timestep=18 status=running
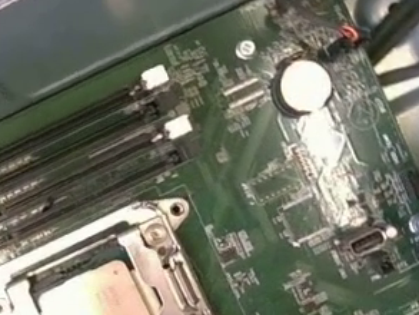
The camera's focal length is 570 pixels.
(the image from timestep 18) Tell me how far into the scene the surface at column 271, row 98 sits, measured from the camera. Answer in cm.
I'd estimate 24.0 cm.
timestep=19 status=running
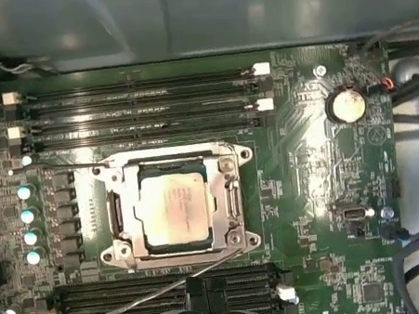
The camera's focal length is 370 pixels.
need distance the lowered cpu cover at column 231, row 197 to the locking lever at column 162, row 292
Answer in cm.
Approximately 7.6 cm.
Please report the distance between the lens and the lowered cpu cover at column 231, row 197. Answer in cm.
The depth is 23.0 cm.
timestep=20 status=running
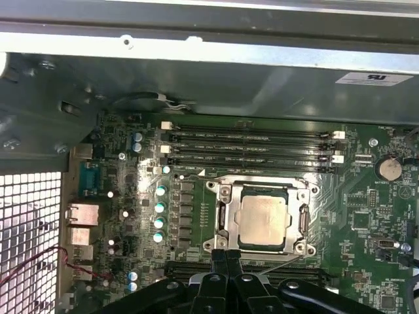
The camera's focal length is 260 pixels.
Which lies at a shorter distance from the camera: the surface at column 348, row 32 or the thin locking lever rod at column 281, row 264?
The surface at column 348, row 32, it seems.
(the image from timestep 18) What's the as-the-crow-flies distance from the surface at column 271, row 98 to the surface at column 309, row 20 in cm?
My estimate is 3.4 cm.
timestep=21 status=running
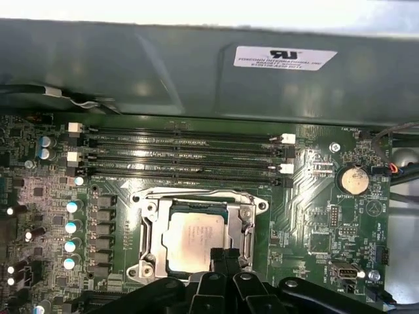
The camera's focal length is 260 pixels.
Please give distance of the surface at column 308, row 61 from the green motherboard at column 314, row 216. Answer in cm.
roughly 14.0 cm
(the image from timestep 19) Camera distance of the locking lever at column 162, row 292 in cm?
Roughly 23.6 cm.
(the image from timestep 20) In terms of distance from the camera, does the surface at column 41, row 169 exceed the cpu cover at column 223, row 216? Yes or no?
no
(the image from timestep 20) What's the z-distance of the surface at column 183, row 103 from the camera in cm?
Close to 21.5 cm.
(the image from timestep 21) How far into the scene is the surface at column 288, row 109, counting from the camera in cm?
15.4 cm from the camera.
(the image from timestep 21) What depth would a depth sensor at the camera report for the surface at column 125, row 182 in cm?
Roughly 19.4 cm from the viewpoint.
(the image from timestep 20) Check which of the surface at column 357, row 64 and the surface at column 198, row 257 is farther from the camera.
That's the surface at column 198, row 257.
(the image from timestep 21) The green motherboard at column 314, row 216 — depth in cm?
That's 19.4 cm.
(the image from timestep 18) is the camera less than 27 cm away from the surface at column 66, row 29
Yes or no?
yes
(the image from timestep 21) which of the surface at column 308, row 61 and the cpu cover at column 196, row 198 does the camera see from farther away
Probably the cpu cover at column 196, row 198.
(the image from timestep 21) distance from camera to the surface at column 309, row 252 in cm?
Maybe 19.4 cm.
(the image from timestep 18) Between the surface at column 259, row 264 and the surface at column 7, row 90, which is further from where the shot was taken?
The surface at column 259, row 264 is further away.
